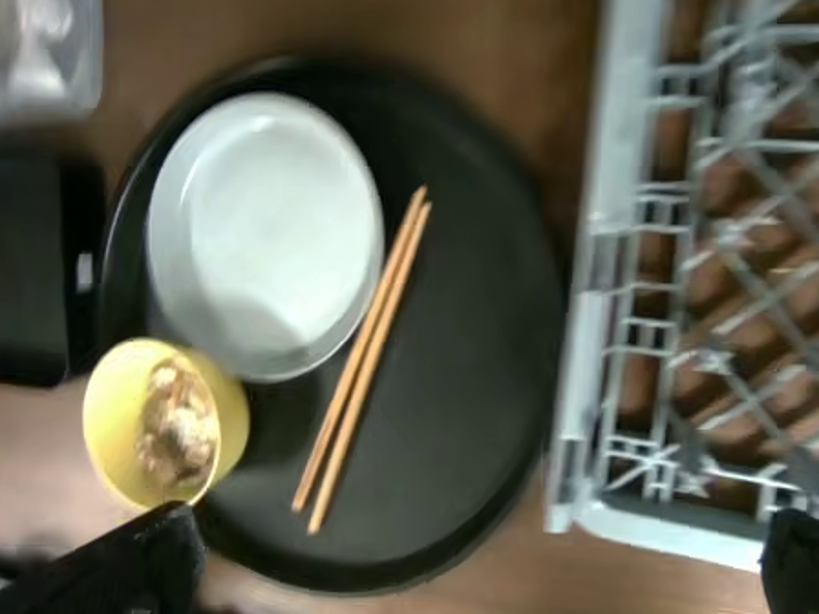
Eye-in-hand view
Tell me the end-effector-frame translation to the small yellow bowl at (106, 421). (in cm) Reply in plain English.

In the end effector's own frame, reaching the small yellow bowl at (106, 421) takes a move of 27.6 cm left, 17.8 cm down and 28.8 cm forward.

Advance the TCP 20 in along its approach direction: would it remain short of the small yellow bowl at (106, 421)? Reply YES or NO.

NO

